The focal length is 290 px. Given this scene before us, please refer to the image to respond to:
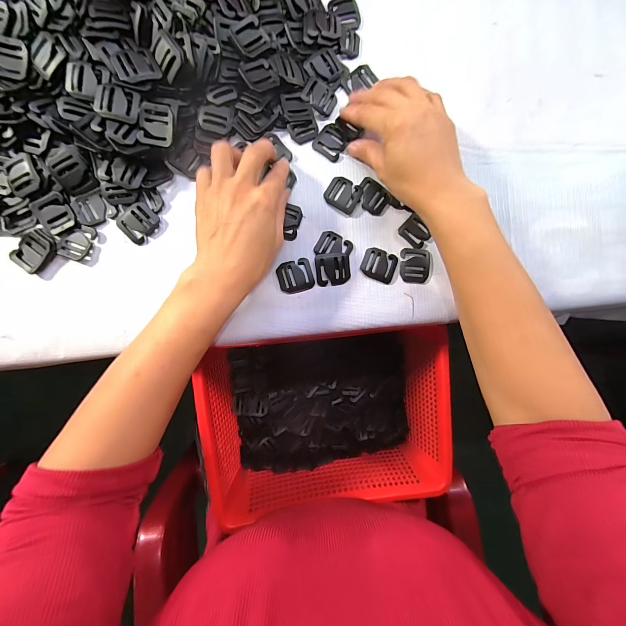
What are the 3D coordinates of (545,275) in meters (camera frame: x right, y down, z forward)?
(0.251, -0.041, 0.315)

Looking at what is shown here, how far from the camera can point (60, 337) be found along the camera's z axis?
11.04 inches

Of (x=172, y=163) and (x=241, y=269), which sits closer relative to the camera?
(x=241, y=269)

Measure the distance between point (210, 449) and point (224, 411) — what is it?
0.178 ft

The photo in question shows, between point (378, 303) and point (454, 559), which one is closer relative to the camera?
point (454, 559)

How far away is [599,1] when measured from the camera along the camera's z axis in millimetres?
330

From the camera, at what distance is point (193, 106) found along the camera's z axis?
11.20 inches

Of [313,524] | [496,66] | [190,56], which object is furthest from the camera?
[496,66]

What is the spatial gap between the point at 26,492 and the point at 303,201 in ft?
1.046

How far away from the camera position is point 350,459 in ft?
1.417

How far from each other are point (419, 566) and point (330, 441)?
0.246 metres

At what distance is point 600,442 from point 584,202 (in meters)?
0.264

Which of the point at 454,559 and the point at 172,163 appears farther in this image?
the point at 172,163

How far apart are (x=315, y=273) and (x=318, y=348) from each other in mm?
145

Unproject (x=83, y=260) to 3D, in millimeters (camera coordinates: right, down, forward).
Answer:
(-221, -51, 281)

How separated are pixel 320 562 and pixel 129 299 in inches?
10.67

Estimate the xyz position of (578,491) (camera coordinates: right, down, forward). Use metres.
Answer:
(0.171, 0.115, 0.187)

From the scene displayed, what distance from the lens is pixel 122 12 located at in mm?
260

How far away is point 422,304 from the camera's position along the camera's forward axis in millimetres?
304

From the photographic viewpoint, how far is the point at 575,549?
175mm

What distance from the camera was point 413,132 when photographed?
0.767 ft

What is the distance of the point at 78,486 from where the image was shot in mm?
198

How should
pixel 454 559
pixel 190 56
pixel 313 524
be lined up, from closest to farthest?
pixel 454 559 < pixel 313 524 < pixel 190 56
